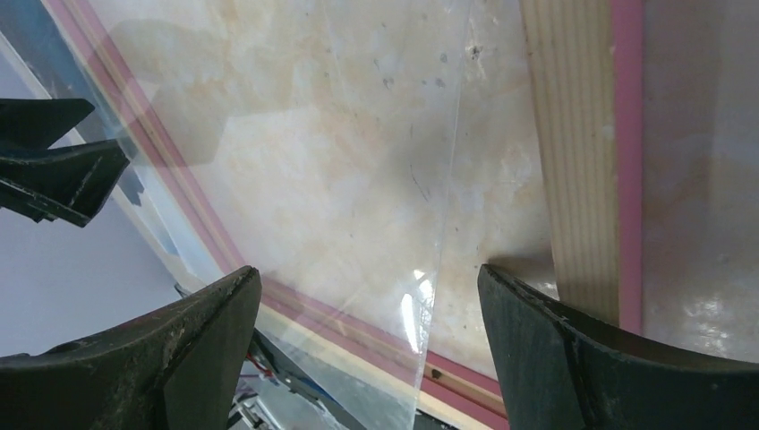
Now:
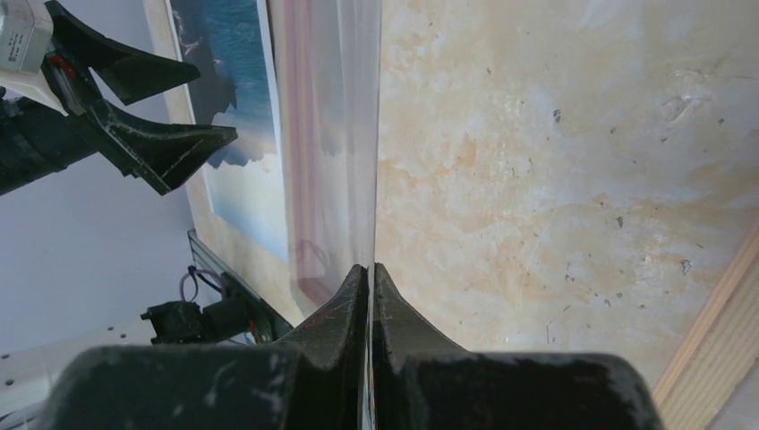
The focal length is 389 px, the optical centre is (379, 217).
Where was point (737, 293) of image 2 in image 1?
out of view
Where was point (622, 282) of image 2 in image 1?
[434, 33]
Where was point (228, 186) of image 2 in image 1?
[156, 218]
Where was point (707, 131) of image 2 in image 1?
out of view
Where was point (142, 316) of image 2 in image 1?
hidden
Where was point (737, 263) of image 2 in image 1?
out of view
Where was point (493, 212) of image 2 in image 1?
[285, 58]
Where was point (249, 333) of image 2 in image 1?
[249, 361]
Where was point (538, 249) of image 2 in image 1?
[342, 69]
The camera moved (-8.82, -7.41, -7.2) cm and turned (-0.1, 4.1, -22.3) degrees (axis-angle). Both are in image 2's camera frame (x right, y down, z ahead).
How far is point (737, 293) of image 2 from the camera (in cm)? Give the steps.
Match in image 1: out of view, so can't triangulate
Depth by eye ≈ 14.9 cm
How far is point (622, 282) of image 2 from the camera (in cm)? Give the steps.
Match in image 1: (434, 33)
Lens distortion: small
Without the rotation = (434, 33) rotated by (0.1, -4.1, 22.3) degrees = (471, 64)
Disparity in y = 64 - 282 = -218 px
Pixels from centre = 64 - 217 = -153 px
Depth = (focal length * move down - pixels from centre * move ahead) / disparity = (389 * (-7.41) - (-153) * (-7.2)) / (-218) = (-2882.49 - 1101.6) / (-218) = -3984.09 / (-218) = 18.3 cm
